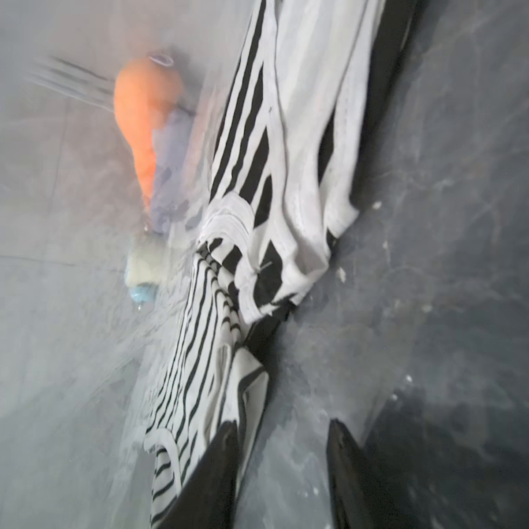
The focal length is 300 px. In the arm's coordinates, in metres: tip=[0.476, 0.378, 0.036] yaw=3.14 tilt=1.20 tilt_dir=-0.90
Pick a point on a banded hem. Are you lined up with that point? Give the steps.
Banded hem: at (162, 444)
Where the gripper would land if lowered vertically: (332, 430)
Error right in the image ~ -0.216 m
Error up in the image ~ -0.032 m
Image right, in the arm's axes = (cos(yaw), sin(yaw)) = (cos(3.14), sin(3.14)) = (-1.000, 0.002)
Image up, in the arm's axes = (-sin(yaw), cos(yaw)) = (-0.002, -1.000)
Move = error right * image right + error up * image up = -0.216 * (-1.000, 0.002) + (-0.032) * (-0.002, -1.000) = (0.216, 0.032) m
Goal = tip + move = (0.476, 0.378) + (0.216, 0.032) = (0.692, 0.410) m
Distance to move = sqrt(0.216**2 + 0.032**2) = 0.218 m
Lined up (within 0.02 m)? 0.218 >= 0.02, so no
